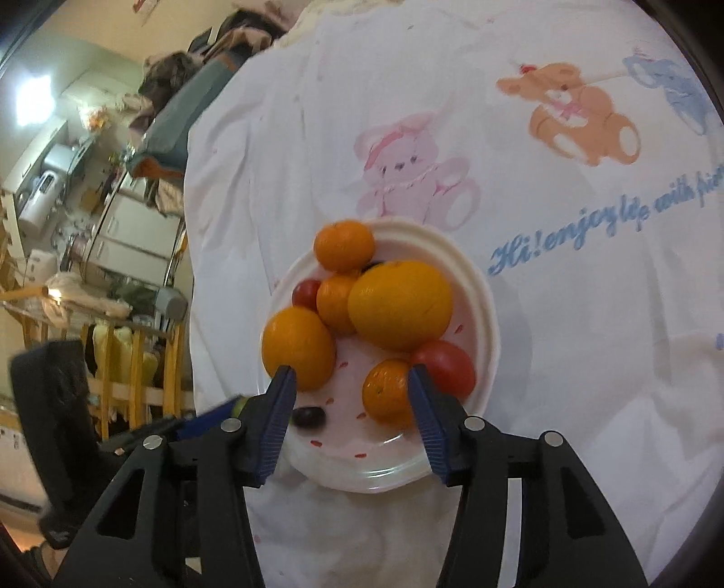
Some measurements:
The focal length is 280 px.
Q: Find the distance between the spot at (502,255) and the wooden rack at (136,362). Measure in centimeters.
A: Straight line: 169.5 centimeters.
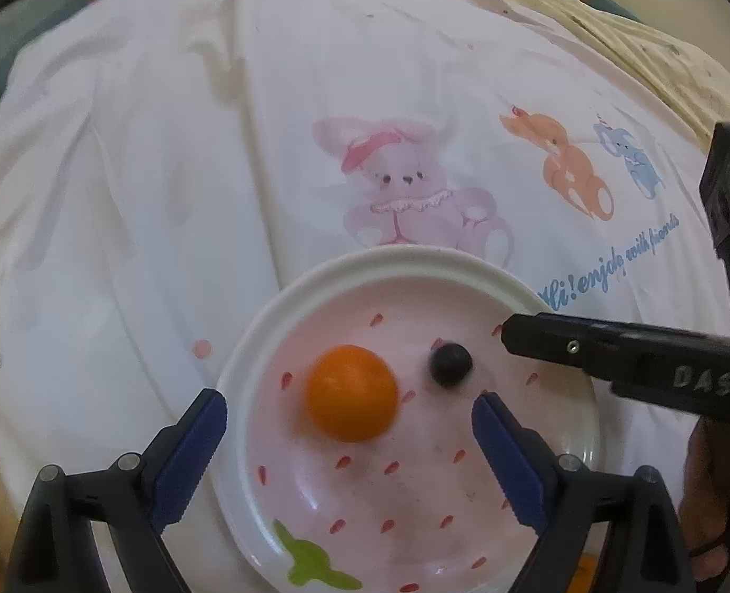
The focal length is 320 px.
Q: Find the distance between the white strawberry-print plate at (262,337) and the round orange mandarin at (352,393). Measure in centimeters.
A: Straight line: 5.0 centimeters.
